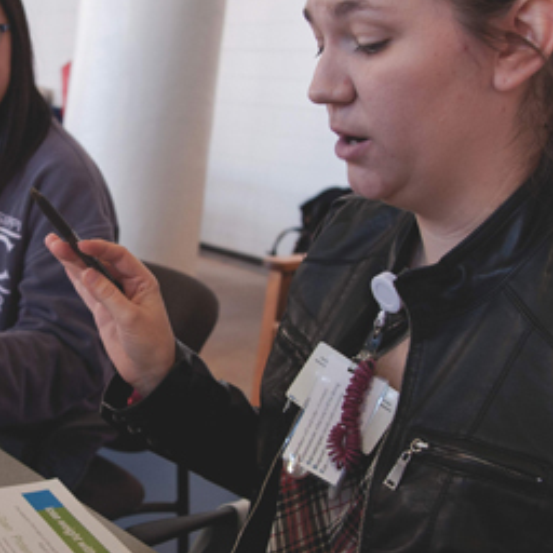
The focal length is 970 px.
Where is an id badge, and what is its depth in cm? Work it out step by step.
Location: (327, 413)
Opposite edges: (299, 476), (355, 363)
Span in pixels = √((355 − 299)² + (476 − 363)²) = 126 px
Physical span ≈ 10.2 cm
Distance = focal length × physical span / span in pixels = 970 × 10.2 / 126 = 78.5 cm
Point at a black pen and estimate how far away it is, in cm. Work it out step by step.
Location: (72, 238)
Opposite edges: (33, 189), (124, 294)
Span in pixels = √((124 − 33)² + (294 − 189)²) = 139 px
Physical span ≈ 11.4 cm
Distance = focal length × physical span / span in pixels = 970 × 11.4 / 139 = 79.6 cm
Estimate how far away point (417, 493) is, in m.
0.67
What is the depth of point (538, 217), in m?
0.70
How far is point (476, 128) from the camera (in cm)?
68.7
